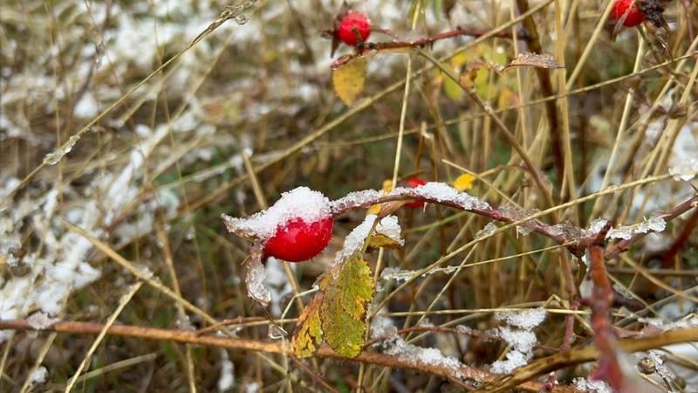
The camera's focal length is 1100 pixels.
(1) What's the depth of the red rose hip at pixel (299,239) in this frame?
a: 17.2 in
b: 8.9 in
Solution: b: 8.9 in
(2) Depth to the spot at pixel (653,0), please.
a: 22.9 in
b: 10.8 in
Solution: b: 10.8 in
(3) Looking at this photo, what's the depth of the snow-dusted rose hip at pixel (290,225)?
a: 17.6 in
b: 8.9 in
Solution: b: 8.9 in
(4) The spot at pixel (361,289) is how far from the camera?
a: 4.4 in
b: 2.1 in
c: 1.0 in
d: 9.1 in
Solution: d: 9.1 in
